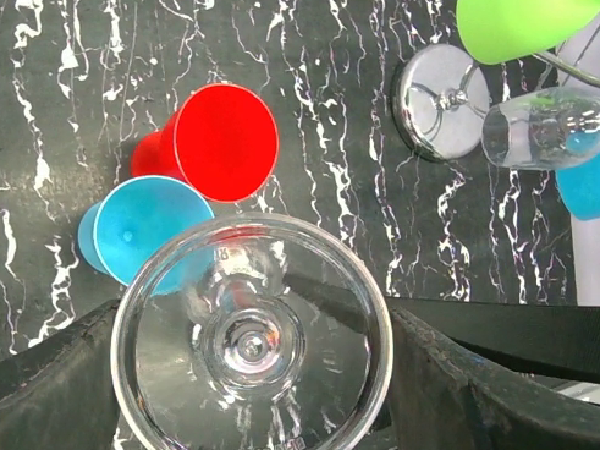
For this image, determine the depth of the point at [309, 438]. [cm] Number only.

12.8

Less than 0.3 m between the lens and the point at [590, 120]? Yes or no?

no

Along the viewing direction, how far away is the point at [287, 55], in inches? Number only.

23.4

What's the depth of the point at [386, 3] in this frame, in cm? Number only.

66.2

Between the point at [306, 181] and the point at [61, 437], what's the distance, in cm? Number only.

52.0

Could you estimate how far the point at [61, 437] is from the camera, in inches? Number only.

3.6

